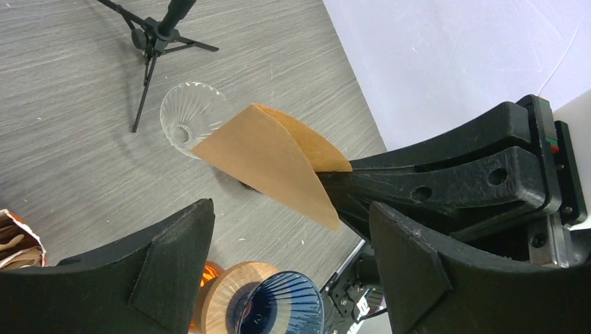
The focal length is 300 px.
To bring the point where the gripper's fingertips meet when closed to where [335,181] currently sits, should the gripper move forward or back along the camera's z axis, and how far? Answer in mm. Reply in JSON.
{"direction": "forward", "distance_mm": 22}

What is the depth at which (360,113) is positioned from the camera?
70.7 centimetres

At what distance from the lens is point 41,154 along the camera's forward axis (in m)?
0.322

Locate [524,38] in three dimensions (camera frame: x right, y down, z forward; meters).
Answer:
(0.394, -0.224, 0.512)

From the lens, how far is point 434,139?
6.01 inches

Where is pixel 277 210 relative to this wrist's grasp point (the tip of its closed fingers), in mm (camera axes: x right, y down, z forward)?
(-27, 53, 365)

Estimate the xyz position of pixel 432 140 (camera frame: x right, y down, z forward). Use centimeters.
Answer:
(7.0, -1.4, 15.3)

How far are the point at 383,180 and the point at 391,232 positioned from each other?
0.049 meters

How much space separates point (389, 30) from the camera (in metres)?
0.639

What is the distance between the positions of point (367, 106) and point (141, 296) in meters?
0.708

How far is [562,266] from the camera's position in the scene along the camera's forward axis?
10.6 centimetres

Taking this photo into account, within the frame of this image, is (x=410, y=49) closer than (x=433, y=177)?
No

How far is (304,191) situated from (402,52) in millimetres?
590

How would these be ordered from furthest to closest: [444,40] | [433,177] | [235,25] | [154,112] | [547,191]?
[444,40], [235,25], [154,112], [433,177], [547,191]

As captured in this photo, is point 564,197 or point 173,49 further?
point 173,49

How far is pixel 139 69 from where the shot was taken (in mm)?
398

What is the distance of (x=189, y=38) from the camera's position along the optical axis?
1.479 feet

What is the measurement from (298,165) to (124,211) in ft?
0.985

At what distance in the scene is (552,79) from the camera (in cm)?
51.7

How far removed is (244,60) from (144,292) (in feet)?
1.589

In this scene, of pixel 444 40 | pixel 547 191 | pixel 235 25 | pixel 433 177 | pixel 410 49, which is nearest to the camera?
pixel 547 191

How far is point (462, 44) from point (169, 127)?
548 millimetres

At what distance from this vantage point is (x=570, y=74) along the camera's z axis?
19.65 inches

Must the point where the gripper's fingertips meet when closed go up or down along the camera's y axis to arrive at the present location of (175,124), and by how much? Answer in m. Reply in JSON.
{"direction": "up", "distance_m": 0.078}

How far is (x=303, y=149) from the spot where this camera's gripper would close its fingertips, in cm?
3.2

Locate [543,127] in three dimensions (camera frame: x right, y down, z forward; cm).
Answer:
(10.5, -1.7, 12.5)
